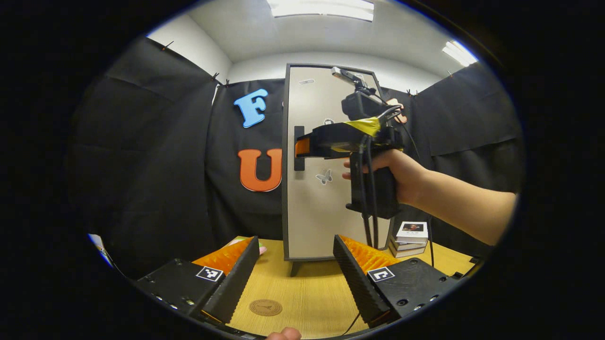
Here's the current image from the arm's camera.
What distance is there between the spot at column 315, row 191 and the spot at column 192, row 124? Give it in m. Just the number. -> 0.866
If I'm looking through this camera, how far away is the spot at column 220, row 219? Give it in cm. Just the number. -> 85.9
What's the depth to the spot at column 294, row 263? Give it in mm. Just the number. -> 522
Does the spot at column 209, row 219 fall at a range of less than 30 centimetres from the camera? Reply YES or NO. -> NO
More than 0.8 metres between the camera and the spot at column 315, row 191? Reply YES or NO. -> NO
